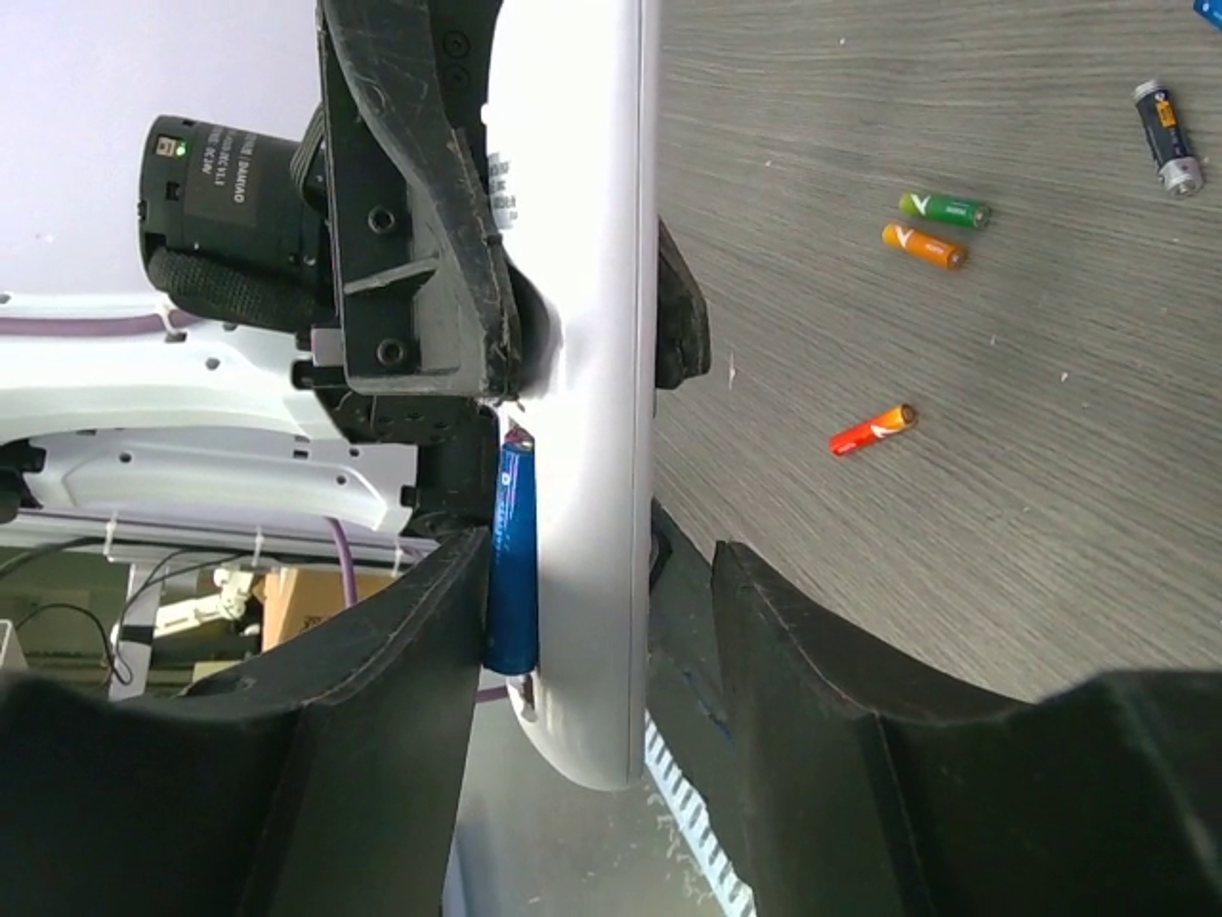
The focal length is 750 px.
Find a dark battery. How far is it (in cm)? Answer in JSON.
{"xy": [1177, 167], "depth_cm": 23.4}
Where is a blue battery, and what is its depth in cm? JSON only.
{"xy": [510, 629], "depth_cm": 13.1}
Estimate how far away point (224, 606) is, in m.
1.24
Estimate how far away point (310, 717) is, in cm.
6.1
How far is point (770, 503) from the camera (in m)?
0.39
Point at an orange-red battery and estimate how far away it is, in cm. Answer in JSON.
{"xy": [892, 421], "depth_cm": 31.9}
